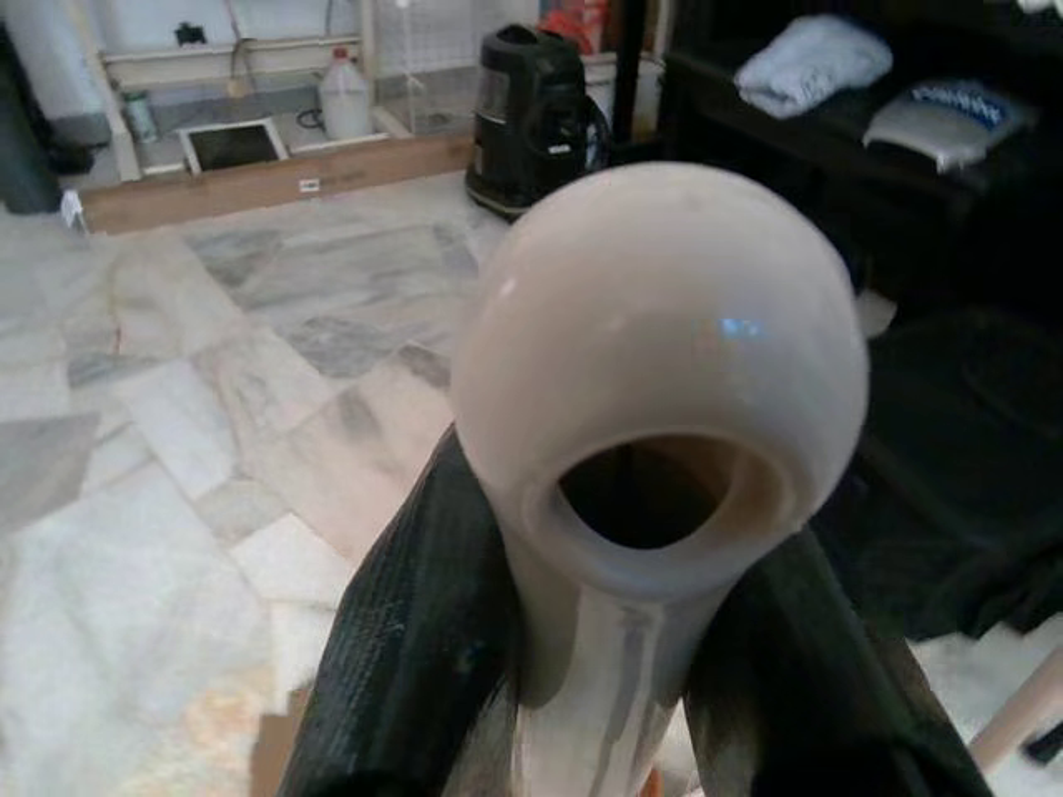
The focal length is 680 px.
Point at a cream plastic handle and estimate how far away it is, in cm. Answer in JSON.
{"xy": [607, 294], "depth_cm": 5.0}
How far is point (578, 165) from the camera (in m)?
1.686
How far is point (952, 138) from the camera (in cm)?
102.3
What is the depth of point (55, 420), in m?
1.153
